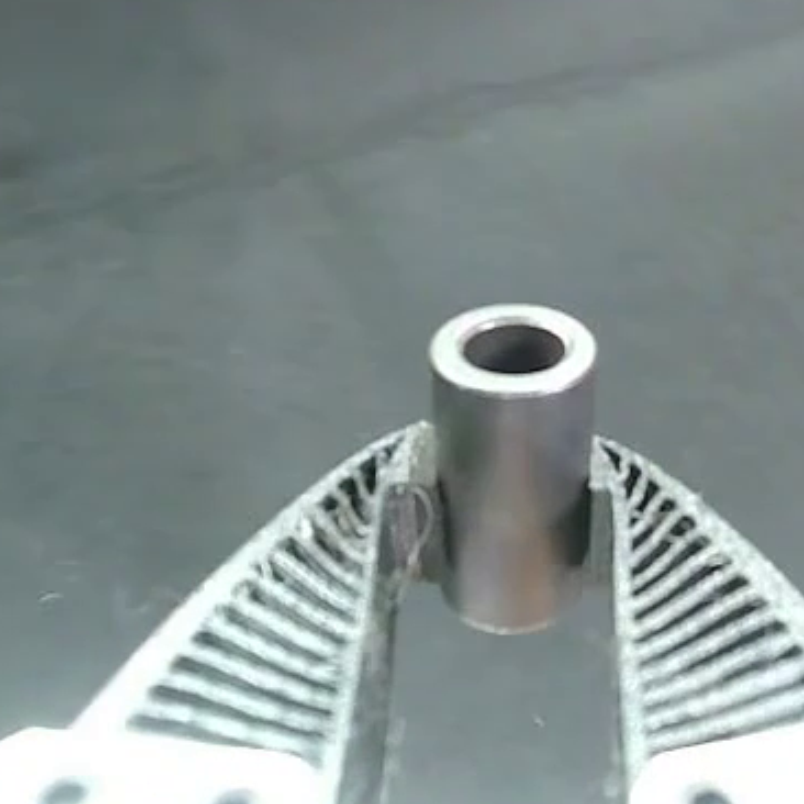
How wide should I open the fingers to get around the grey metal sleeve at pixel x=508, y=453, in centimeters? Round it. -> 2 cm
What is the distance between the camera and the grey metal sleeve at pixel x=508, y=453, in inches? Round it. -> Approximately 5 in.
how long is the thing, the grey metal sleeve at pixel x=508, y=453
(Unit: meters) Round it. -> About 0.04 m.
